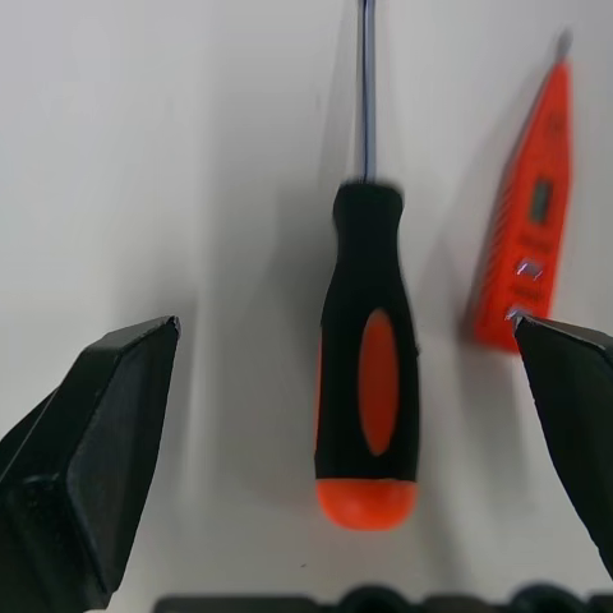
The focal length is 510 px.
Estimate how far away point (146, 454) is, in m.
0.081
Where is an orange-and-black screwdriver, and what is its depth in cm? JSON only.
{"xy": [367, 370], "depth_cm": 11.0}
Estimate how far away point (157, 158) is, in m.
0.135
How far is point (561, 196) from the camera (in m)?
0.136
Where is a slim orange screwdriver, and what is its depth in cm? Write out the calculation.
Pixel: (533, 236)
Edge pixels: (504, 183), (568, 197)
Size in the image = sqrt((568 - 504)^2 + (197 - 183)^2) = 66 px
True size ≈ 1.7 cm
Distance = focal length * true size / size in the image = 510 * 1.7 / 66 = 13.1 cm
